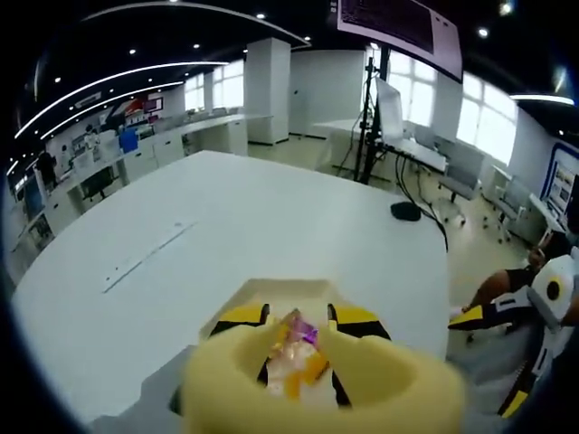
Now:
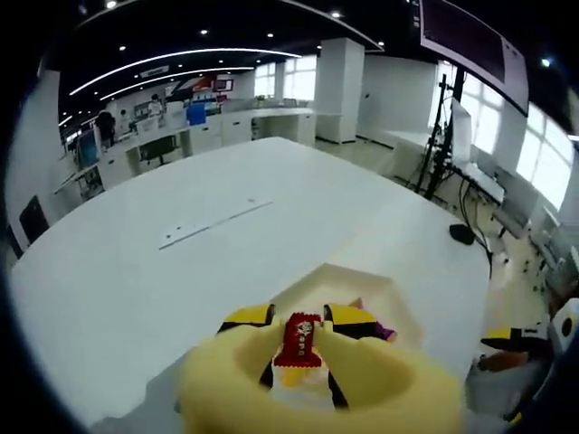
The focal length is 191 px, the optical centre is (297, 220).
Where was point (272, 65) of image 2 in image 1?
[201, 76]
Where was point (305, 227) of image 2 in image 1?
[232, 242]
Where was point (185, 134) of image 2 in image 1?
[120, 163]
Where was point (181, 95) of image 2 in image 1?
[114, 122]
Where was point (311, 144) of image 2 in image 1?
[243, 150]
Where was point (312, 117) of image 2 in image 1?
[242, 122]
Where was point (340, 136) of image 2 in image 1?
[273, 137]
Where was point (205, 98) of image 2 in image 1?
[138, 120]
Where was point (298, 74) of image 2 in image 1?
[226, 82]
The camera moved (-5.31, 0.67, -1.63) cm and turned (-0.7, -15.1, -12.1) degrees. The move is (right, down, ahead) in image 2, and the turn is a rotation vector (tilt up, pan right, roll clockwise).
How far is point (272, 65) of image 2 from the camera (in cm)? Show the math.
Same point in image 1: (201, 76)
Lens distortion: too large to triangulate
Estimated depth ≈ 487.7 cm
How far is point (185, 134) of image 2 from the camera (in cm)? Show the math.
Same point in image 1: (120, 163)
Lens distortion: too large to triangulate
Estimated depth ≈ 188.1 cm
